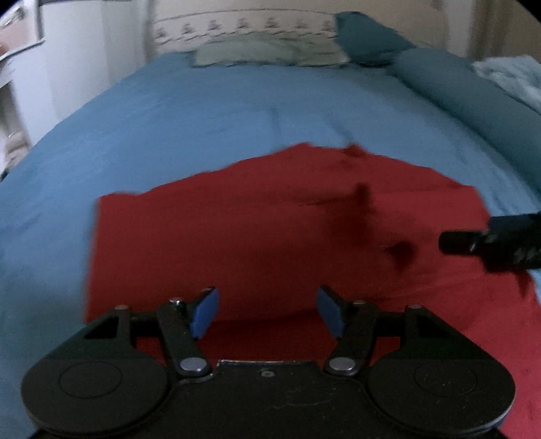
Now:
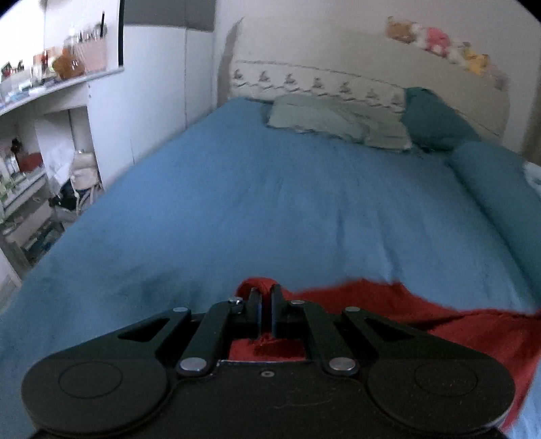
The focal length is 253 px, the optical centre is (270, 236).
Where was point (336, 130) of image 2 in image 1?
[266, 57]
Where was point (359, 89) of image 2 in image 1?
[287, 22]
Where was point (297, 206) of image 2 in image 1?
[228, 108]
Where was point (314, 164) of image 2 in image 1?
[245, 82]
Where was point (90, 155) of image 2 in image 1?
[19, 134]
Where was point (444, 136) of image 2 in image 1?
[382, 52]
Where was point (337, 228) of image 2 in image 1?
[276, 117]
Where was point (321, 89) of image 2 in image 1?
[246, 28]
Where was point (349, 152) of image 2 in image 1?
[282, 71]
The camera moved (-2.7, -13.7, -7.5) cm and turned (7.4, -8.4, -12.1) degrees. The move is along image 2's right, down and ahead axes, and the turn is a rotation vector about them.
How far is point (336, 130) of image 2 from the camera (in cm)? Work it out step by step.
In image 1: (266, 57)
Lens distortion: too large to triangulate
Estimated depth ≈ 95.7 cm
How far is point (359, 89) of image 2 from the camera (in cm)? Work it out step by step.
In image 1: (287, 22)
Lens distortion: too large to triangulate
Estimated depth ≈ 109.8 cm
